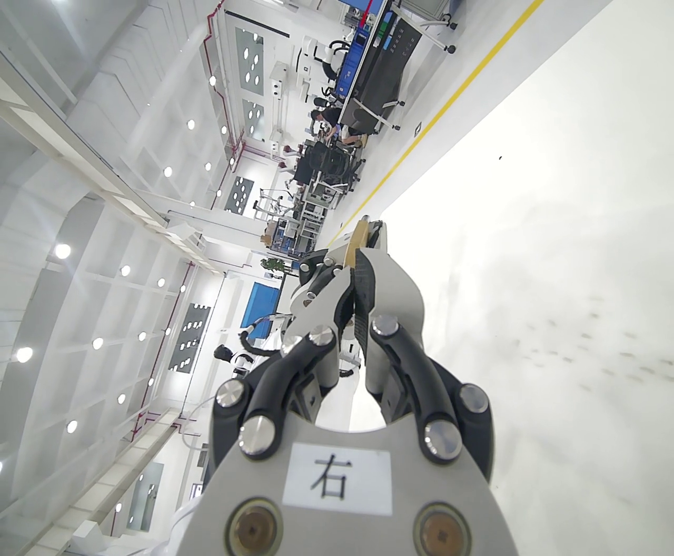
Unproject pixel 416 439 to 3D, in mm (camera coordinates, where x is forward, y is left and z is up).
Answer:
(70, -19, -50)

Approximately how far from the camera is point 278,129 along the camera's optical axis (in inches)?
258.62

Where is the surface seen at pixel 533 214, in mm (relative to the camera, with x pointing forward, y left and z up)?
(286, -207, 55)

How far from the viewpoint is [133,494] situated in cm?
507.3

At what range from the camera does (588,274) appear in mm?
220

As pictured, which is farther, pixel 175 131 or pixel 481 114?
pixel 175 131

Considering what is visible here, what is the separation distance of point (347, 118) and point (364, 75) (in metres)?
0.546

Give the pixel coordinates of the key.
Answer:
(361,239)

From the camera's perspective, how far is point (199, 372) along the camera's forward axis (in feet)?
21.117

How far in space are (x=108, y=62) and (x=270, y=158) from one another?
415.2 centimetres

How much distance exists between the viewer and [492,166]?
36.2 cm

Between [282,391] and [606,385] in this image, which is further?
[606,385]

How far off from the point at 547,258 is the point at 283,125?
7.407 metres

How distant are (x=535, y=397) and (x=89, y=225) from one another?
618.5 centimetres

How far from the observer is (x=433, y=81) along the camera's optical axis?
2.776 metres

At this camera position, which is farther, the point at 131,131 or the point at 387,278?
the point at 131,131

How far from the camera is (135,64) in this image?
3354 millimetres

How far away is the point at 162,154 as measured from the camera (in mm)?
4859
